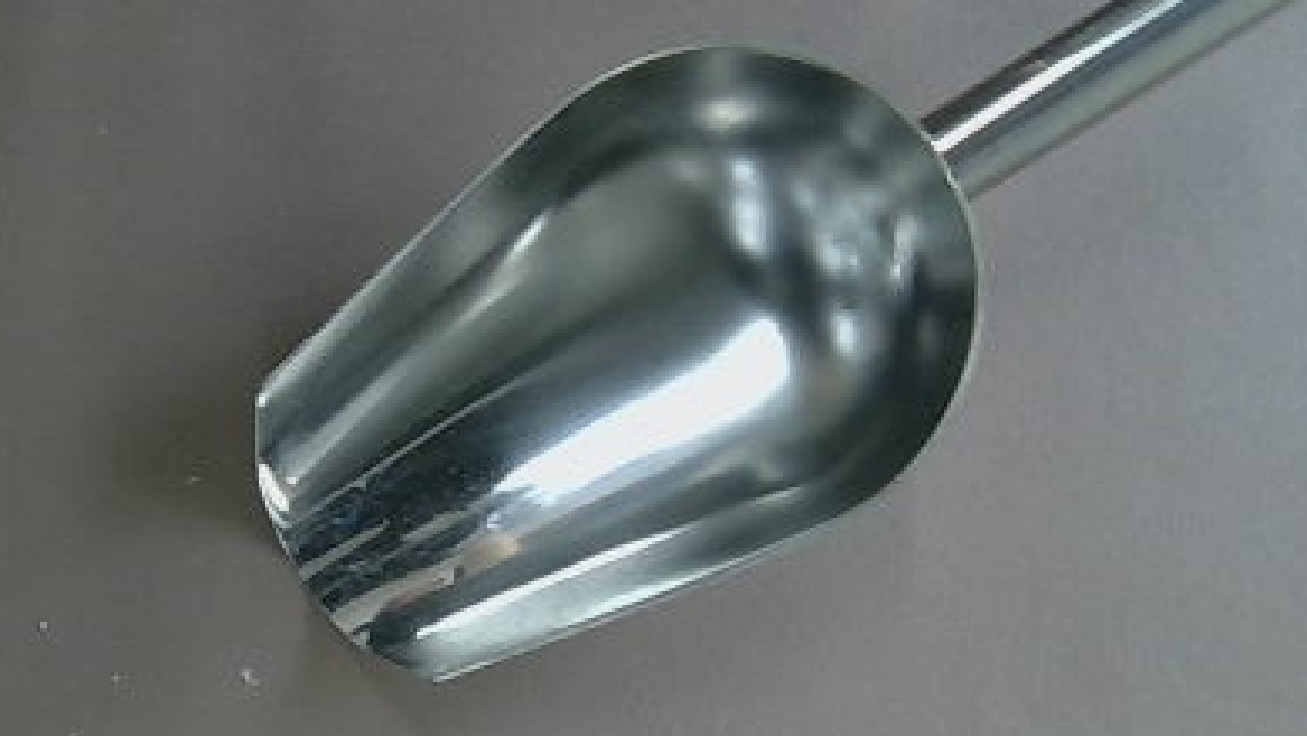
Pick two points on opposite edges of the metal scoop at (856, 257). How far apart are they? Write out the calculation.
Actual size: about 8.4 cm
Endpoints: (673, 52), (962, 375)
Apparent size = sqrt((962 - 673)^2 + (375 - 52)^2) = 433 px
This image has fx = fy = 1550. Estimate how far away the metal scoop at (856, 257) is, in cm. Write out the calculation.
Depth = focal length * actual size / apparent size = 1550 * 8.4 / 433 = 30.1 cm
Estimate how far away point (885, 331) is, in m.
0.307
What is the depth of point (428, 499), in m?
0.317
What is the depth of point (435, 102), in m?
0.339
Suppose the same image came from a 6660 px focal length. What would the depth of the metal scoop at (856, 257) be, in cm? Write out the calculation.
Depth = focal length * actual size / apparent size = 6660 * 8.4 / 433 = 129.2 cm
